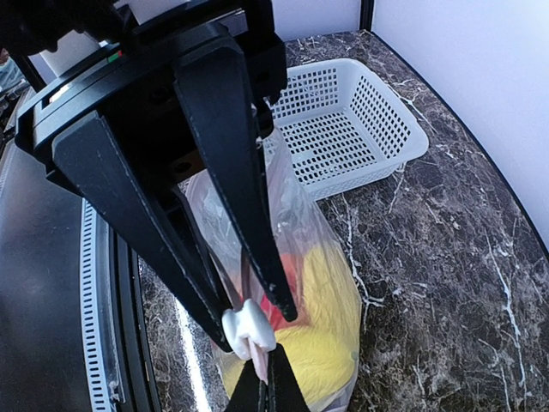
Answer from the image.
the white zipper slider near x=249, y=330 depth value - 7.2 cm
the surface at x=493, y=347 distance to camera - 32.0 cm
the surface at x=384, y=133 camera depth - 48.0 cm
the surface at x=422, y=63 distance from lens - 62.7 cm
